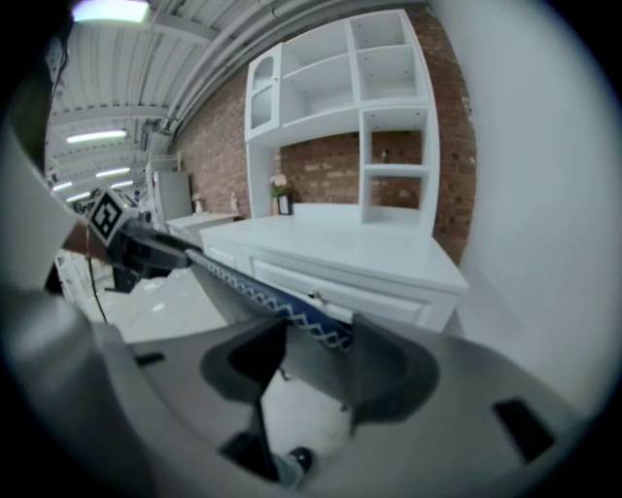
### Tell me how far into the scene the chair seen at column 243, row 281 sits, measured from the camera. Tell me briefly.
The camera is 0.110 metres from the chair seen at column 243, row 281.

### Tell me how far into the scene the desk seen at column 340, row 243 sits, measured from the camera. Tell me briefly.
The camera is 0.404 metres from the desk seen at column 340, row 243.

### Tell me how far into the scene the spot at column 319, row 259 sits, measured from the camera. Tell me briefly.
The camera is 0.316 metres from the spot at column 319, row 259.

### Tell me how far into the scene the spot at column 220, row 168 sits, measured from the camera. Tell me briefly.
The camera is 1.419 metres from the spot at column 220, row 168.

